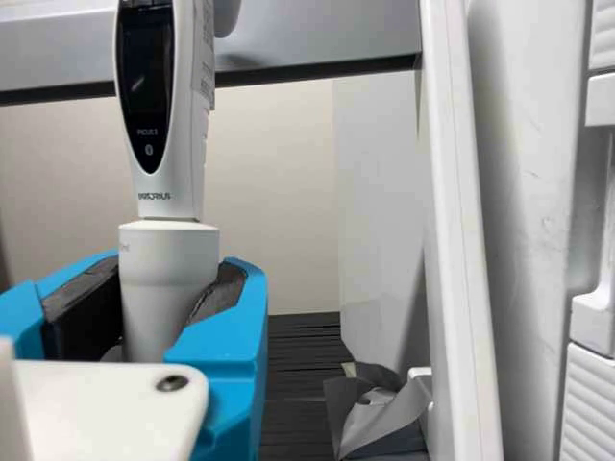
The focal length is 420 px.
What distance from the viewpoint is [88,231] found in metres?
0.938

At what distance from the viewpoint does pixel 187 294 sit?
4.33 inches

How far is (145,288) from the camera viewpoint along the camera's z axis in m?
0.107

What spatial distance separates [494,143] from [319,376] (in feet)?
1.335

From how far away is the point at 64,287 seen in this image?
0.102 meters

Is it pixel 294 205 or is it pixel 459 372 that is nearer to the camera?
pixel 459 372

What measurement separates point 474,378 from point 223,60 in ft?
0.619

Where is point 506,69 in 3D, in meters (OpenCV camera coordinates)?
(0.098, -0.079, 0.208)

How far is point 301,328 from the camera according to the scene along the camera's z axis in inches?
26.87

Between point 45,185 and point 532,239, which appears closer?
point 532,239

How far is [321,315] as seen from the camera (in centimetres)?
72.5

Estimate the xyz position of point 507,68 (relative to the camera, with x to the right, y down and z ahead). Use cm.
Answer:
(9.8, -8.0, 20.8)

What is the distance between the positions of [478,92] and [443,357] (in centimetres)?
14.2

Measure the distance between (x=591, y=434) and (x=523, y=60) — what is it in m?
0.169

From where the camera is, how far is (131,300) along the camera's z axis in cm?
10.9

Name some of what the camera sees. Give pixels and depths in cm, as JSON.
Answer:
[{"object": "pipette", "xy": [159, 115], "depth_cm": 10.9}]

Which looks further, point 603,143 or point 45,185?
point 45,185

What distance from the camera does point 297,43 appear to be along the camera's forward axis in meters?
0.206
